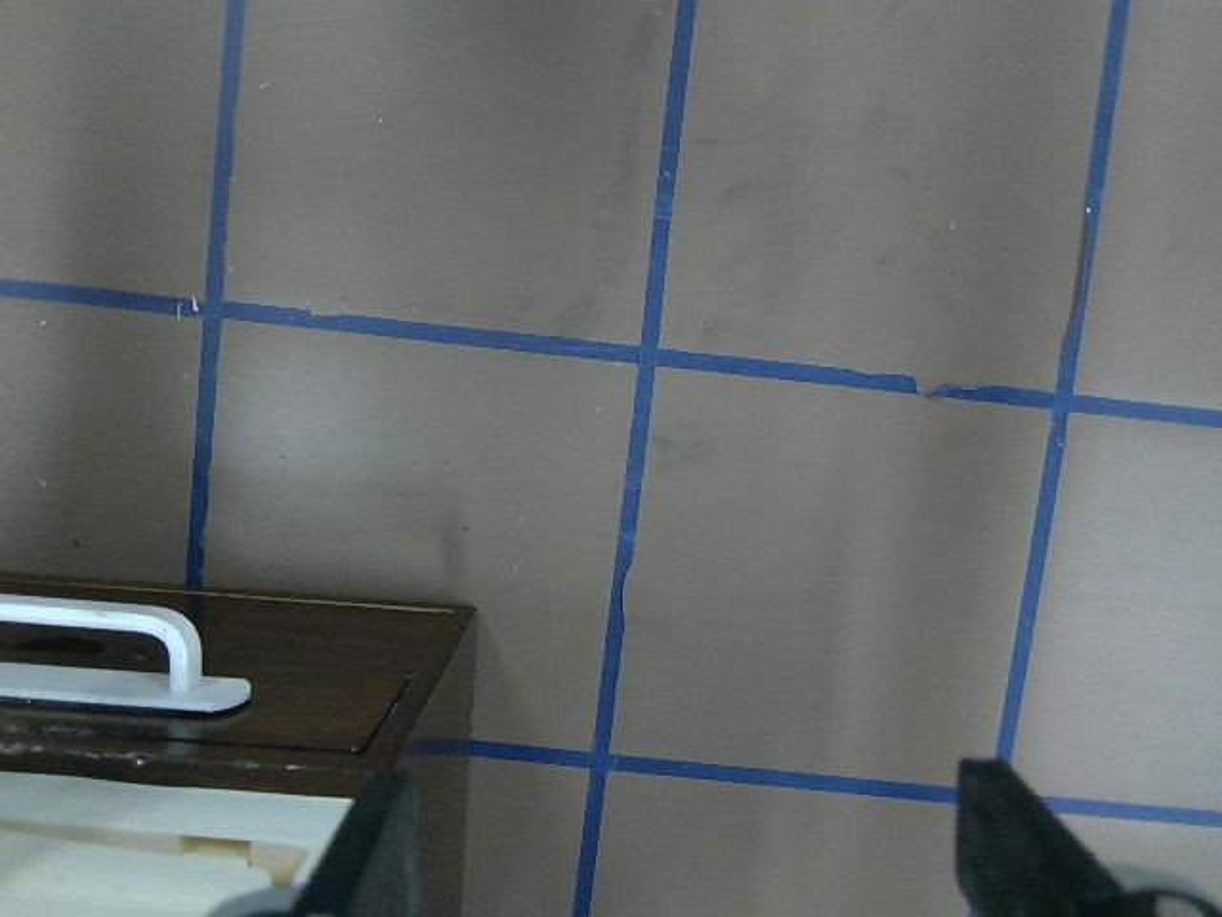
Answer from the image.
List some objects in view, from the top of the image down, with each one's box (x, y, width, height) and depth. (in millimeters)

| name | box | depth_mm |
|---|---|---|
| dark brown wooden box | [0, 577, 474, 336] | 387 |
| white handle | [0, 594, 250, 119] | 364 |

